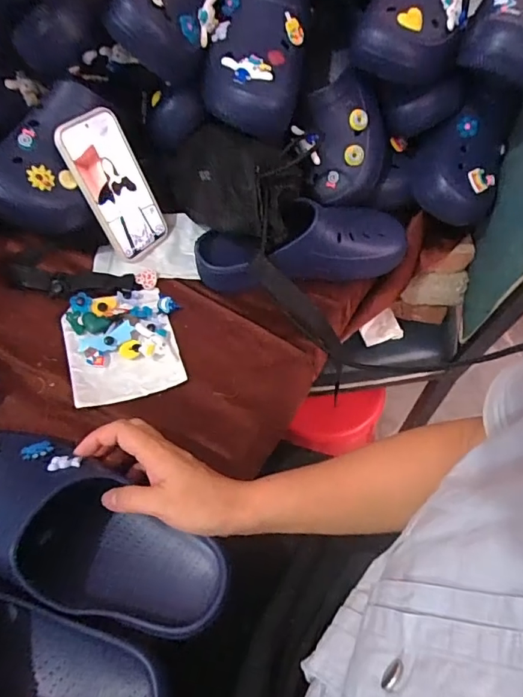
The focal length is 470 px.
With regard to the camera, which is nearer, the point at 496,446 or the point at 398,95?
the point at 496,446

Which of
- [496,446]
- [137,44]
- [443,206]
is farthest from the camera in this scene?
[443,206]

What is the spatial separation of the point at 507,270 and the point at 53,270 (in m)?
0.574

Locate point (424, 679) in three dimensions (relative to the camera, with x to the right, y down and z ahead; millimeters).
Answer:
(75, 152, 218)

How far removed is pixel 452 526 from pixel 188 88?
51.9 cm

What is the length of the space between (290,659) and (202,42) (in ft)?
2.152

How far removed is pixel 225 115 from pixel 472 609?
525mm

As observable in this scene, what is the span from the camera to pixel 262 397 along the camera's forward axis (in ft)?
1.687

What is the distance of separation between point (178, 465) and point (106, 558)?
0.349ft

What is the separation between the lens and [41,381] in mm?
510

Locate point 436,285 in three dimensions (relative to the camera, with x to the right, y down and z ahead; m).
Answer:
(0.263, -0.095, 0.716)

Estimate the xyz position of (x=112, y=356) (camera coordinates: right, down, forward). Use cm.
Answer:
(-16.6, 0.9, 52.9)

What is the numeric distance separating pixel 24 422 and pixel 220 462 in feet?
0.675

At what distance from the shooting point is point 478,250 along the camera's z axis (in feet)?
2.233

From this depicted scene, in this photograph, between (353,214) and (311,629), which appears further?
(353,214)

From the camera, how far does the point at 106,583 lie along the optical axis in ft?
1.276

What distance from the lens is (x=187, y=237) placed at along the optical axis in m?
0.644

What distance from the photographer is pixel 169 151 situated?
63.5 cm

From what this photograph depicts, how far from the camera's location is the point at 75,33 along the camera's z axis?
491 mm

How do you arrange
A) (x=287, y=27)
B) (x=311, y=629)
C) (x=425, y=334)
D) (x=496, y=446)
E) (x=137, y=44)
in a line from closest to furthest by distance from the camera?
1. (x=496, y=446)
2. (x=311, y=629)
3. (x=137, y=44)
4. (x=287, y=27)
5. (x=425, y=334)

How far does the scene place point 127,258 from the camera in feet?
1.977

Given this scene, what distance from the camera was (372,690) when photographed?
24.0 centimetres

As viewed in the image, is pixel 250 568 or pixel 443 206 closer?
pixel 250 568
